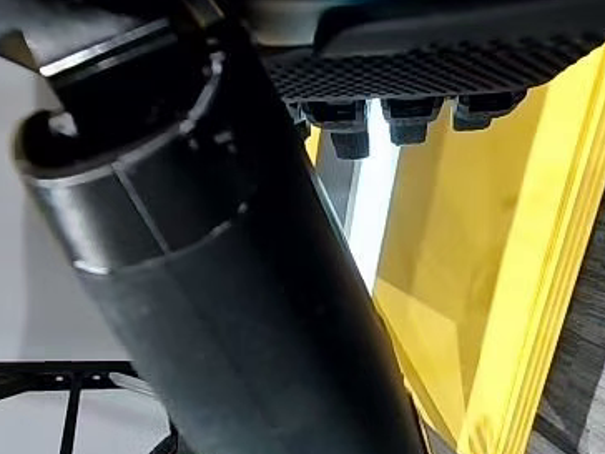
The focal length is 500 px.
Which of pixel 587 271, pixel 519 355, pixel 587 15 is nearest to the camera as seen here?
pixel 587 15

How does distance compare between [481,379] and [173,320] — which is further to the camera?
[481,379]

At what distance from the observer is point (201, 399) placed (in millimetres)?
69

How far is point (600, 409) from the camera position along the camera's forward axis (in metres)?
0.714

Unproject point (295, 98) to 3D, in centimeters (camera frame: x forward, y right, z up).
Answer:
(9.3, -0.1, 2.2)

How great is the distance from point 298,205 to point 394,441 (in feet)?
0.144

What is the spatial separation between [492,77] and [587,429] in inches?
33.47

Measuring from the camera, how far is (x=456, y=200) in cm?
84.1

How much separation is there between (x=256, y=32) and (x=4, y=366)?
1.093 metres

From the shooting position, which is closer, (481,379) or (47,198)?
(47,198)

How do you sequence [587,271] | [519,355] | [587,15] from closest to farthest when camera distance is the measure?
1. [587,15]
2. [519,355]
3. [587,271]

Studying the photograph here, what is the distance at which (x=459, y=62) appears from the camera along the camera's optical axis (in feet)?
0.243

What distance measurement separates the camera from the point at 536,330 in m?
0.626

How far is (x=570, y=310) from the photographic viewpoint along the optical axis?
2.610ft

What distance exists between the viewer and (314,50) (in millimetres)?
70

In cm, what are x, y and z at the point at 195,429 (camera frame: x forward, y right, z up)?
(7.3, -1.5, -2.9)

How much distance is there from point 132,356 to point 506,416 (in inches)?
27.36

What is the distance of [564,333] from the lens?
799 mm

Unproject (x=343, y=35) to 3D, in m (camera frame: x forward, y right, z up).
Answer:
(0.065, 0.005, 0.024)

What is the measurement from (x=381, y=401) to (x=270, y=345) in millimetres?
23

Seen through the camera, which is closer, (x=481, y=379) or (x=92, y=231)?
(x=92, y=231)

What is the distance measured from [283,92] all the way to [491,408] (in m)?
0.704

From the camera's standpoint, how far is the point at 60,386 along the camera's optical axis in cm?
104.1
